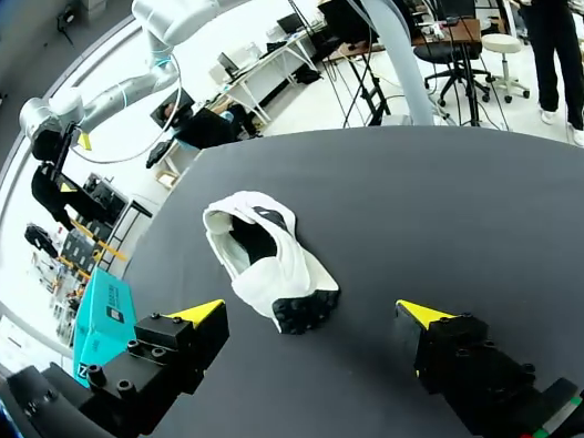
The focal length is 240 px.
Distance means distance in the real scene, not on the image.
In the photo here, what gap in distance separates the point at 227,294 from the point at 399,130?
415 millimetres

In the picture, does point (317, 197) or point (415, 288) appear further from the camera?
point (317, 197)

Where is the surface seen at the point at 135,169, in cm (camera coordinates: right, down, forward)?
(-213.3, -65.8, 261.1)

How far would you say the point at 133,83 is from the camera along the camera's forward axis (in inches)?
21.48

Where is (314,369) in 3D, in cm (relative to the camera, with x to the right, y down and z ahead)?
(2.1, 16.9, 22.3)

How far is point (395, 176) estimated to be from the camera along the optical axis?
314 mm

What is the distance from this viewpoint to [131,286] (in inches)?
27.52

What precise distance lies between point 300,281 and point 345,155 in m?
0.267

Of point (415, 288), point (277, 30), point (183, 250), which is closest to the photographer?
point (415, 288)

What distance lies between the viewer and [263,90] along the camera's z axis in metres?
3.499

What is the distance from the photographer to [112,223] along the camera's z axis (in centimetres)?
215.5

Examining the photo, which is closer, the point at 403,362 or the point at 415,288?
the point at 403,362

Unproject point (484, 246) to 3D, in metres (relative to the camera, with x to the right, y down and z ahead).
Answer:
(0.204, 0.031, 0.186)

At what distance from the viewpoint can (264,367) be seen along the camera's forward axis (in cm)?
25.7

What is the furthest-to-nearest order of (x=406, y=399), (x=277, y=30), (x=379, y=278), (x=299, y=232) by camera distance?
(x=277, y=30)
(x=299, y=232)
(x=379, y=278)
(x=406, y=399)

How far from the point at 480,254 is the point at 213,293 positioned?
414 mm

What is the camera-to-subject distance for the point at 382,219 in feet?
0.946

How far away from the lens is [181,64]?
8.519ft

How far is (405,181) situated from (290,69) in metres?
4.297

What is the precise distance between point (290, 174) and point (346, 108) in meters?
2.022

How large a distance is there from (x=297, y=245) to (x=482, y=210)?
227 mm

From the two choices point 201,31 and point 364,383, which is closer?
point 364,383

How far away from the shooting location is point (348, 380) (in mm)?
195
